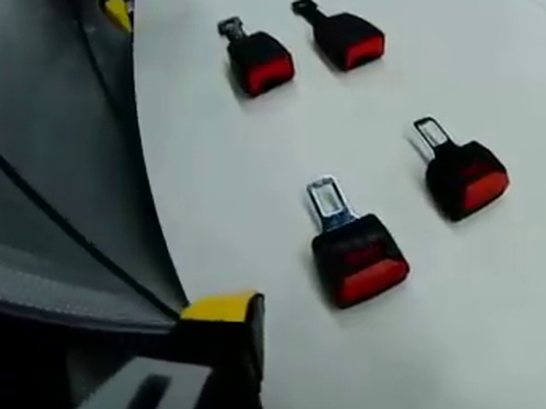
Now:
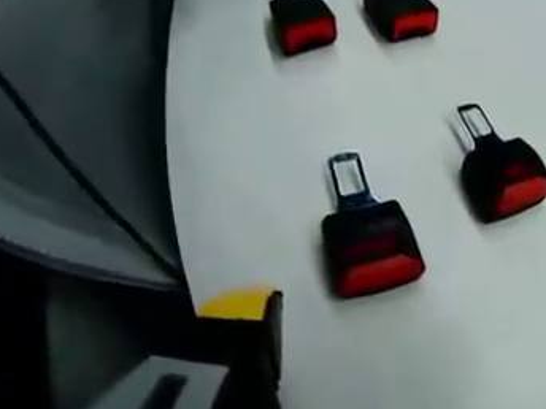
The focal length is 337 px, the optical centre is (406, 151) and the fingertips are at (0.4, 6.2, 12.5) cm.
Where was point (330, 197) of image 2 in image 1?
[314, 220]
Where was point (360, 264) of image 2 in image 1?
[351, 274]
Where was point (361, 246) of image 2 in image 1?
[349, 259]
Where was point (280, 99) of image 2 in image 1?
[248, 138]
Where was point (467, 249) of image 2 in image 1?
[441, 247]
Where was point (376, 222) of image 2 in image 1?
[359, 236]
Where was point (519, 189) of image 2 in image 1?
[480, 186]
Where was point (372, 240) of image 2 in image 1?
[358, 252]
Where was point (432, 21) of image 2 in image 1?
[380, 45]
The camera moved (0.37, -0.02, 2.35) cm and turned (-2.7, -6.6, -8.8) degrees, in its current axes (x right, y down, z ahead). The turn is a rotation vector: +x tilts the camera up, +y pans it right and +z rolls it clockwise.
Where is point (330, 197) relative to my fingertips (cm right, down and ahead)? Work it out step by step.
Match in image 1: (314, 220)
Lens distortion: too large to triangulate
Depth by eye: about 20.6 cm
Right of the camera = (x - centre x) * depth / focal length = (330 - 406) * 20.6 / 337 = -4.6 cm
Down from the camera = (y - centre y) * depth / focal length = (197 - 151) * 20.6 / 337 = 2.8 cm
Offset = (right, down, depth) - fingertips = (-4.6, 2.8, 20.6) - (0.4, 6.2, 12.5) = (-5.0, -3.4, 8.1) cm
Between the fingers? no
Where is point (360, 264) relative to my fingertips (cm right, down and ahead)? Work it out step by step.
Match in image 1: (351, 274)
Lens distortion: too large to triangulate
Depth by eye: about 16.3 cm
Right of the camera: about -2.3 cm
Down from the camera: about 5.7 cm
Offset = (right, down, depth) - fingertips = (-2.3, 5.7, 16.3) - (0.4, 6.2, 12.5) = (-2.7, -0.5, 3.8) cm
Between the fingers? no
